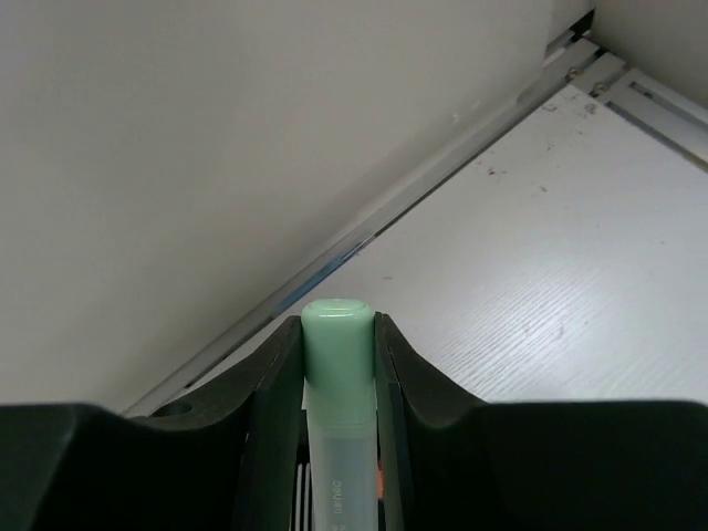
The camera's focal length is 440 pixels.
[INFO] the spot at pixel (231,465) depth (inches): 2.3
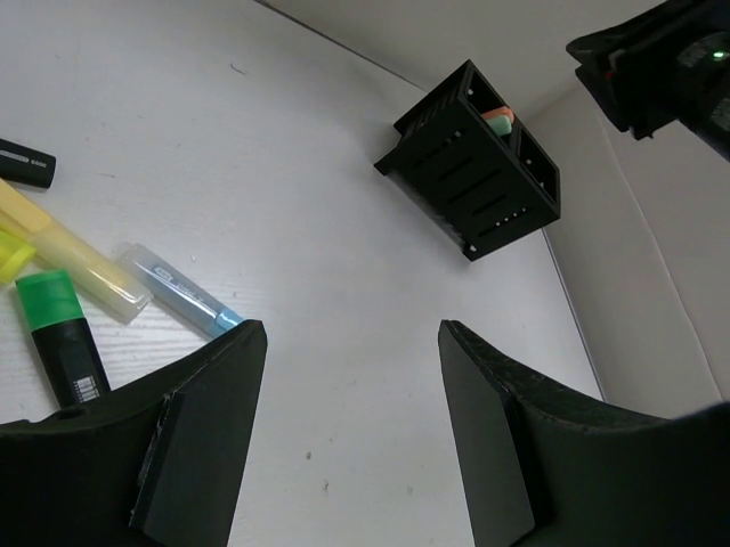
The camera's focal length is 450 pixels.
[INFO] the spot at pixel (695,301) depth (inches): 26.8
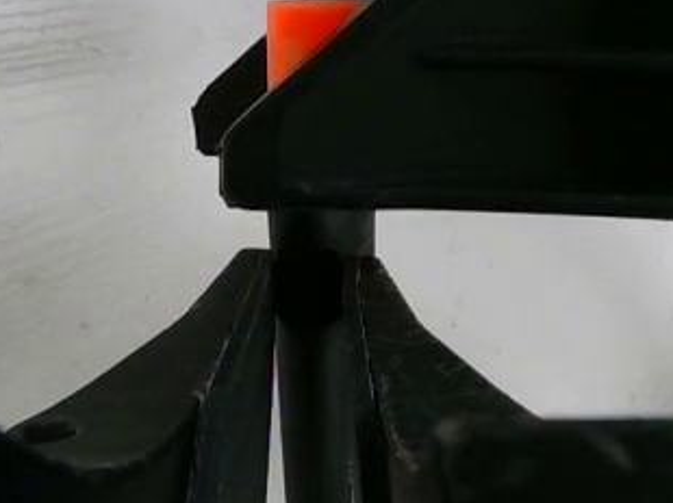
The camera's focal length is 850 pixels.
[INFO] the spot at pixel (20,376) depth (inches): 9.1
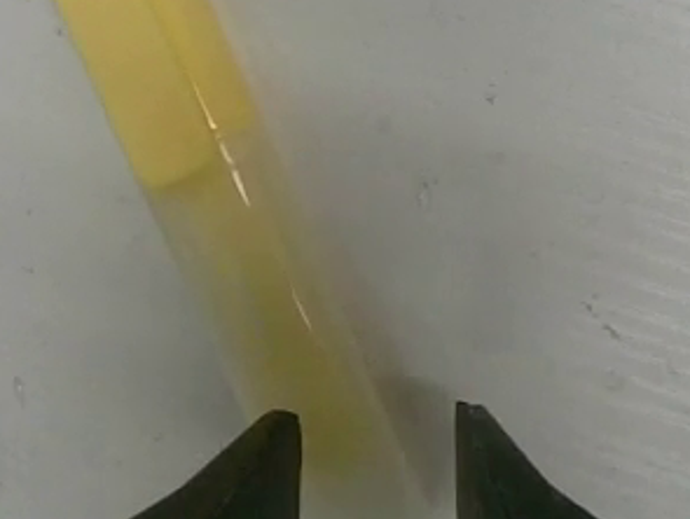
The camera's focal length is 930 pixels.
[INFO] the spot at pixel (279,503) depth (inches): 4.9
